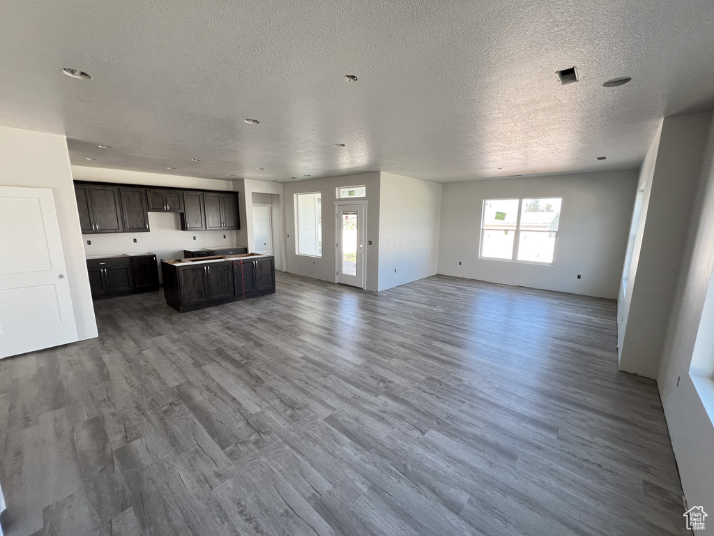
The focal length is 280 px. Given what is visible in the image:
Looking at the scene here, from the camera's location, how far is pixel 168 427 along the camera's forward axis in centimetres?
230

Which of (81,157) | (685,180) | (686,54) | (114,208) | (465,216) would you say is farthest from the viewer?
(465,216)

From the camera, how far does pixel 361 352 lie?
360 centimetres

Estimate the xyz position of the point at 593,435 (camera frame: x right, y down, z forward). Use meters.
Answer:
(1.89, 1.34, 2.25)

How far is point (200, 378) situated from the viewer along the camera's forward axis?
299cm

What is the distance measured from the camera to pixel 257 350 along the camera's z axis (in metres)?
3.62

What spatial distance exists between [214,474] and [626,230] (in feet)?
25.4

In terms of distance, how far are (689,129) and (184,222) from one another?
8413 mm

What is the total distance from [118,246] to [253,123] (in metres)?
5.48

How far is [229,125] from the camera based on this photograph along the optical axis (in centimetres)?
300

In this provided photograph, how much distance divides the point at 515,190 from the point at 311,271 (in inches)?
223

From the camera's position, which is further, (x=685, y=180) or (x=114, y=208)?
(x=114, y=208)

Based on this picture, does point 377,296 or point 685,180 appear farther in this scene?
point 377,296

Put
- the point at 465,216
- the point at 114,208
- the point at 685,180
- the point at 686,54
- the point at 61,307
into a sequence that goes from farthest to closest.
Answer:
the point at 465,216, the point at 114,208, the point at 61,307, the point at 685,180, the point at 686,54

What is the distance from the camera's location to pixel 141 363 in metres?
3.27

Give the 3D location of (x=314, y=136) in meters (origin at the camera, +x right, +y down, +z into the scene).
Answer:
(-0.51, -1.57, 3.35)

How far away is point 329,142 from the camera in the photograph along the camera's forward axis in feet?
11.9

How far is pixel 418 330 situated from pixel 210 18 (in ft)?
13.2

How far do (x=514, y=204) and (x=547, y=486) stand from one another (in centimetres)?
658

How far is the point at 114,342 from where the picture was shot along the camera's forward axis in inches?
151

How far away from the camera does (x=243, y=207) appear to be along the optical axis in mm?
7520

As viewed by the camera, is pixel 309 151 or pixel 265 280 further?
pixel 265 280

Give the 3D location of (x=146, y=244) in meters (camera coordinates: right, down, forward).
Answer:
(-4.98, -0.55, 6.65)
